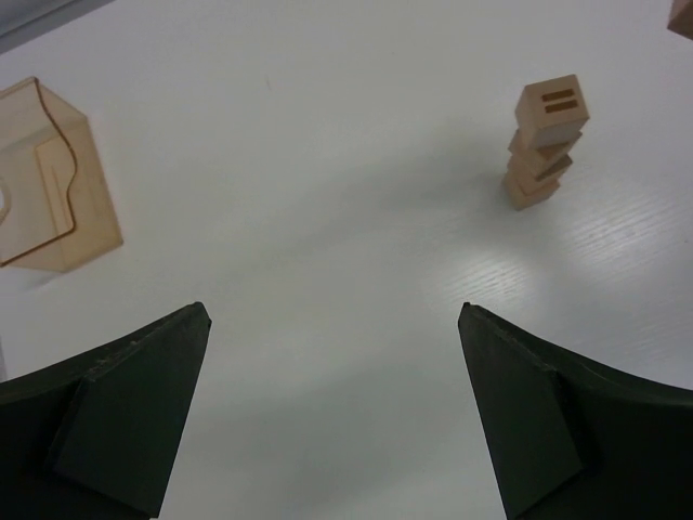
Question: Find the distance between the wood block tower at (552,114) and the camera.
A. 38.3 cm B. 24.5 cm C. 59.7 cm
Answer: B.

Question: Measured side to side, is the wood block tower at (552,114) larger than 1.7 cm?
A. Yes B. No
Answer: A.

